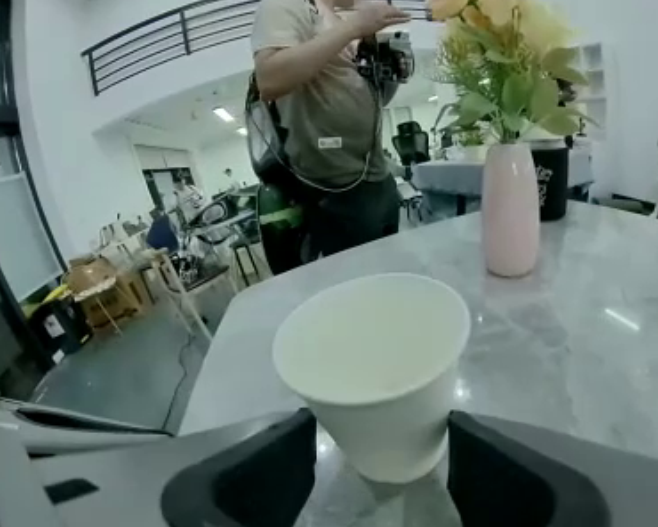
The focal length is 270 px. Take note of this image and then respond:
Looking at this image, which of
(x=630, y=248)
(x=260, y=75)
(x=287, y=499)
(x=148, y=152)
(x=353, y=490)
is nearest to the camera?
(x=287, y=499)

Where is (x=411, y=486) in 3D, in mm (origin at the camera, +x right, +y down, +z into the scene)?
(35, 106, 99)

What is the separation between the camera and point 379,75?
0.656m

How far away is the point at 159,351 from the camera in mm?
1889

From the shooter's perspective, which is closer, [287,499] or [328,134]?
[287,499]

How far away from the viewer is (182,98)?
137.62 inches

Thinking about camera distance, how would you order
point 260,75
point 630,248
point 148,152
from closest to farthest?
point 630,248 < point 260,75 < point 148,152

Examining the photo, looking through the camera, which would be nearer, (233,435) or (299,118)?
(233,435)

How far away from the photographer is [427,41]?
345.5 centimetres

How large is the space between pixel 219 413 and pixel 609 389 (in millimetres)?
262

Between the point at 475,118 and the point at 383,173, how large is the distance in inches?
23.75

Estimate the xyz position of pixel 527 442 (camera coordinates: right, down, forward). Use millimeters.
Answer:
(58, 54, 57)

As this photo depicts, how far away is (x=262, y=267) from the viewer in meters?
2.949

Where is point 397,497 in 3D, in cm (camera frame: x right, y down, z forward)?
(2.7, 10.9, 9.7)

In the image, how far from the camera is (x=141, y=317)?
267.9 centimetres

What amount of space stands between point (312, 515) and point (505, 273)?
253 millimetres

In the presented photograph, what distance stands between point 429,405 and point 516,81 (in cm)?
25.7

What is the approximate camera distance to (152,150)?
429.9cm

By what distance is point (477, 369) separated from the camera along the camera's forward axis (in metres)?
0.149

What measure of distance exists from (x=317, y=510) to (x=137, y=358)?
2418 mm

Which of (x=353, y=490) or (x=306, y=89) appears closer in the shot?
(x=353, y=490)

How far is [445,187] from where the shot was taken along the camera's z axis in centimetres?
131.5

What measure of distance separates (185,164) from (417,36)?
450.4 cm
